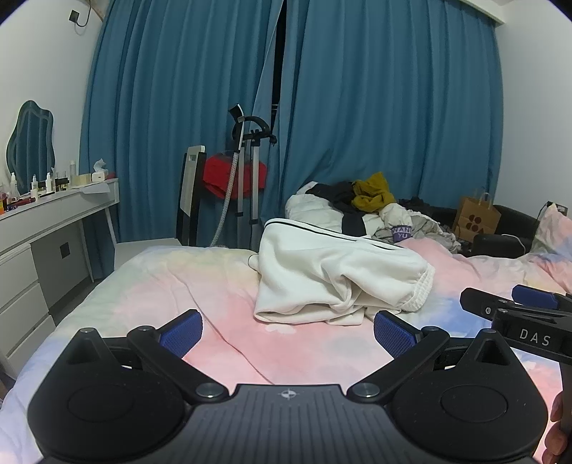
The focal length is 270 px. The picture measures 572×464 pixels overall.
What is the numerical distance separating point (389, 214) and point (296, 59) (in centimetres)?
114.1

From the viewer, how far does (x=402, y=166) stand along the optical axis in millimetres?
1630

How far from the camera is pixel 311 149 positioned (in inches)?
61.99

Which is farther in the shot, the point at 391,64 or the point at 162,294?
the point at 391,64

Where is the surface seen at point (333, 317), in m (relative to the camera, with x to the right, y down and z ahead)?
(0.081, 0.124, 0.464)

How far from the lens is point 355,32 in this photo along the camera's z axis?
50.31 inches

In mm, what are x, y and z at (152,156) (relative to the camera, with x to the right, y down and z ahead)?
(-932, -641, 1567)

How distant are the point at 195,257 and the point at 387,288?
46.1cm

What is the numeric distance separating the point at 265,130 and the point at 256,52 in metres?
0.714

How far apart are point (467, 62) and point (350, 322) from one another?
217.5cm

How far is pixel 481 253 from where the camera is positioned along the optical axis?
1.066 metres

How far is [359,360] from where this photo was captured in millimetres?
364

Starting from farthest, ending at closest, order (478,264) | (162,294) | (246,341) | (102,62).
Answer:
(102,62) → (478,264) → (162,294) → (246,341)

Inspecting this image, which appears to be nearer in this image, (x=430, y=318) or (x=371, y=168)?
(x=430, y=318)

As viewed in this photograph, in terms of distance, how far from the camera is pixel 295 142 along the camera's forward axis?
5.116 ft

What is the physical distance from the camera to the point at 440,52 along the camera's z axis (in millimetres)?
1297

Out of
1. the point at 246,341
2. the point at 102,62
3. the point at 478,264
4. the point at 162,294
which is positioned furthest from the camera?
the point at 102,62

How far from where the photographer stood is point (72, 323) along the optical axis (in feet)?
1.162

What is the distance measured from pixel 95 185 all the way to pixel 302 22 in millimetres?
1673

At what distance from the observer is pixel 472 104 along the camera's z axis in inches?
55.92

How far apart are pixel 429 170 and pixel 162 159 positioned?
6.060 feet

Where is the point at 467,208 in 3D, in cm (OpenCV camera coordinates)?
(121.7, -27.7, 148.5)

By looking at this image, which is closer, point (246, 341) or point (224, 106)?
point (246, 341)
